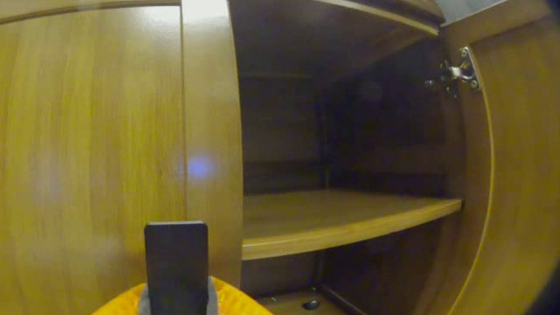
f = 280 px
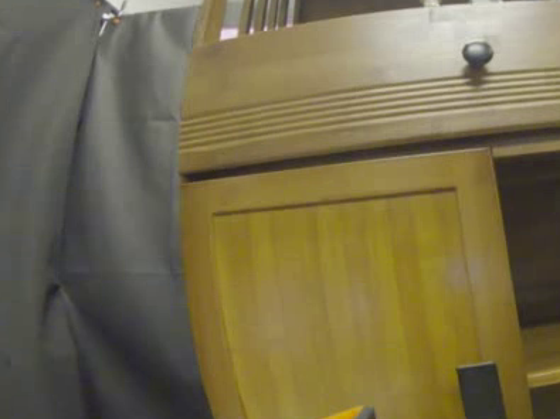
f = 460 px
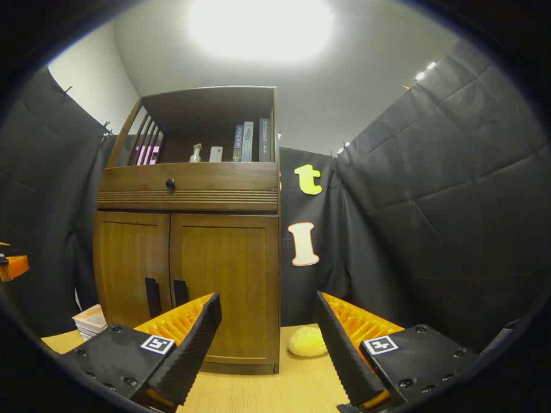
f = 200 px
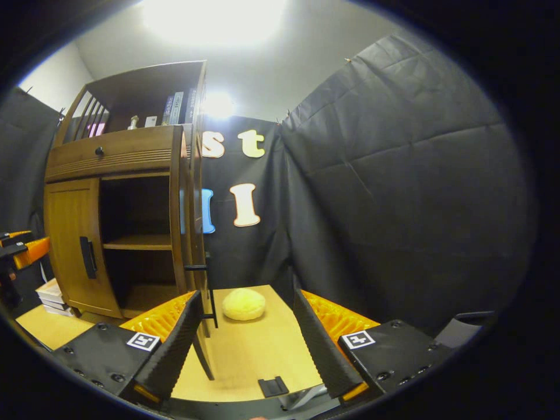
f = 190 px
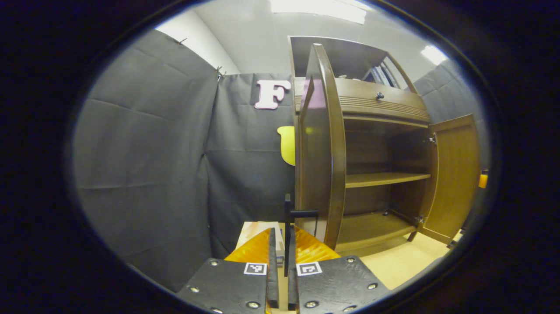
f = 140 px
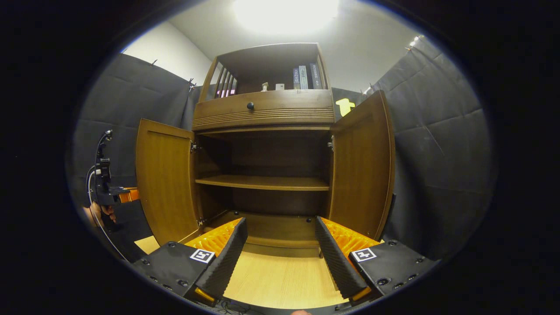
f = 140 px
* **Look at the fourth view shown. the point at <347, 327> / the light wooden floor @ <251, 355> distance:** 53.8 cm
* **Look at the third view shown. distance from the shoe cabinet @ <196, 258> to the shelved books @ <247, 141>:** 51.3 cm
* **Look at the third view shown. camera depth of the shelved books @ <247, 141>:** 70.0 cm
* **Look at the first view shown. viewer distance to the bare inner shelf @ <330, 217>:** 29.4 cm
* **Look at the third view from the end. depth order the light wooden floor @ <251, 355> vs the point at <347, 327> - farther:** the light wooden floor @ <251, 355>
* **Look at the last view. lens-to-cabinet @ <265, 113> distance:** 45.6 cm
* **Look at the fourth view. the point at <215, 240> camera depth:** 120.4 cm
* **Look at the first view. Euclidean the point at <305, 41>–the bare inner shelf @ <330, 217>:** 24.3 cm
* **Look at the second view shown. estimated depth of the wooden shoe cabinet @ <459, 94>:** 36.6 cm
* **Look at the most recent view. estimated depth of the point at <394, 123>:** 74.9 cm
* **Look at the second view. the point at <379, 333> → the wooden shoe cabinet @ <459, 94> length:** 24.6 cm
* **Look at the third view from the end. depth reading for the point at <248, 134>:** 136.5 cm
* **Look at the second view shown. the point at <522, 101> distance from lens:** 34.4 cm
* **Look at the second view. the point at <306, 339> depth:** 37.7 cm
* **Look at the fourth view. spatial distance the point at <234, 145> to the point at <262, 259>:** 98.7 cm
